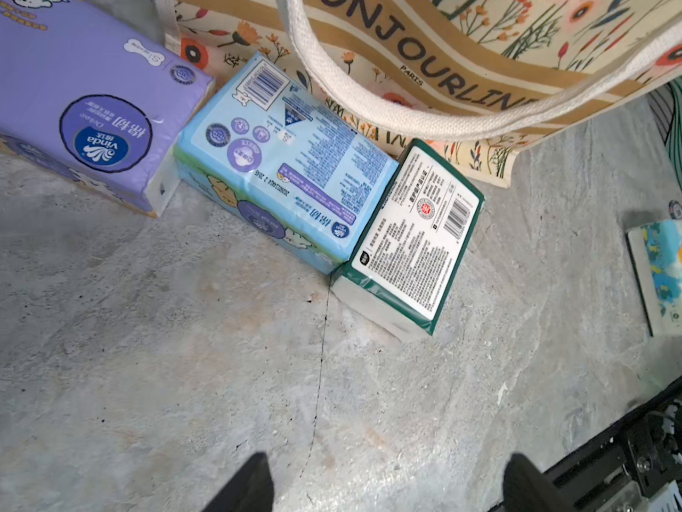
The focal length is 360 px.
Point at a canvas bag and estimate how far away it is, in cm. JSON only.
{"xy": [467, 42], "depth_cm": 22.9}
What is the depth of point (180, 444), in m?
0.25
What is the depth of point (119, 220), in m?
0.26
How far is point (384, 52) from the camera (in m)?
0.25
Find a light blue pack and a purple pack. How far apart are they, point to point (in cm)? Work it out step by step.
Light blue pack: pixel (272, 156), depth ≈ 25.8 cm
Purple pack: pixel (12, 58), depth ≈ 20.8 cm
Gap across the image ≈ 14.1 cm
Depth gap = 25.8 − 20.8 = 5.0 cm
Straight-line distance = √(gap across the image² + depth gap²) = √(14.1² + 5.0²) = 15.0 cm
